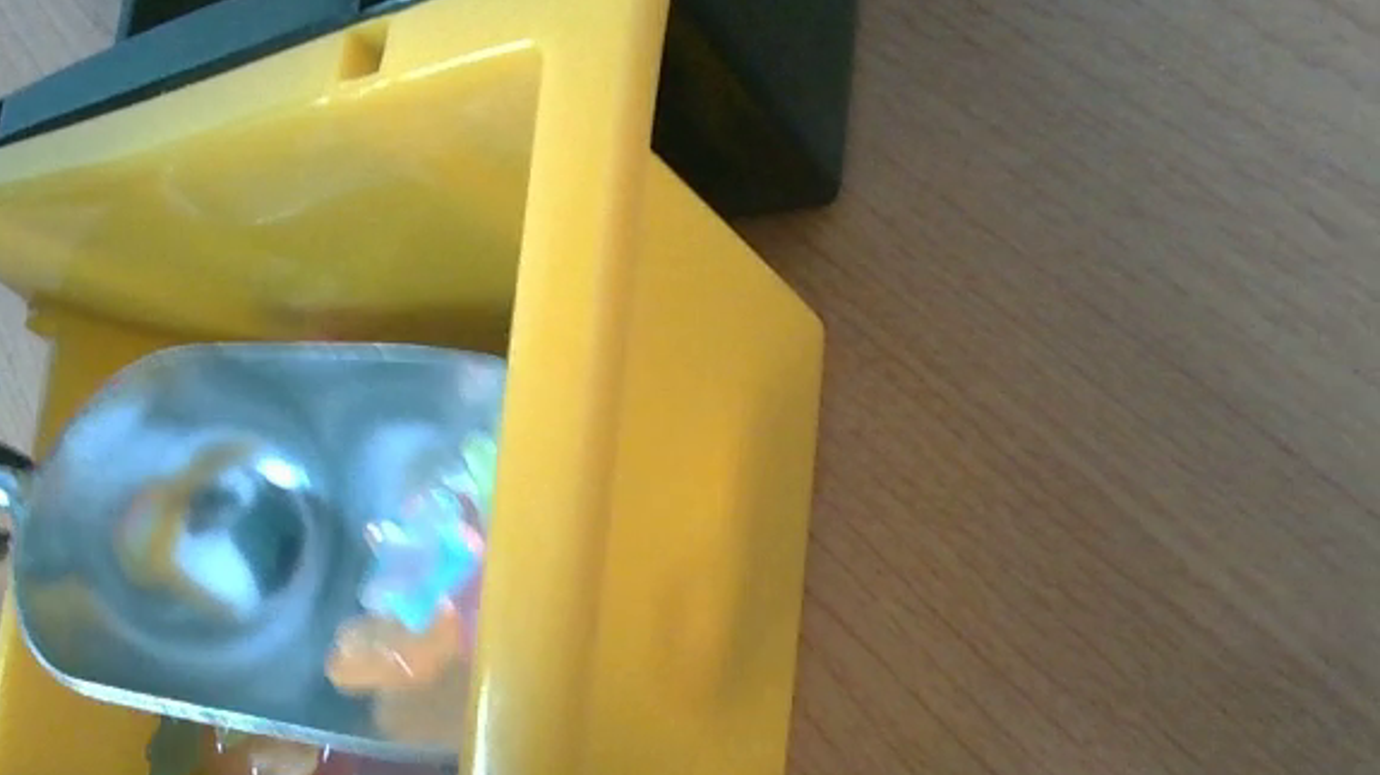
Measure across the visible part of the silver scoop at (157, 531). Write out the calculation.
Actual span ≈ 5.8 cm
Edge pixels: (135, 706), (182, 349)
Span in pixels = sqrt((182 - 135)^2 + (706 - 349)^2) = 360 px
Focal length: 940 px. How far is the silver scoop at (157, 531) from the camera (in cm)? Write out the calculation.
Depth = focal length * actual span / span in pixels = 940 * 5.8 / 360 = 15.1 cm
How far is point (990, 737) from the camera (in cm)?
13.1
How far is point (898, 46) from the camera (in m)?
0.154
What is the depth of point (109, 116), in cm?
12.9
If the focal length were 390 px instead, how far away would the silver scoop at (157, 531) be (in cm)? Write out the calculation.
Depth = focal length * actual span / span in pixels = 390 * 5.8 / 360 = 6.3 cm
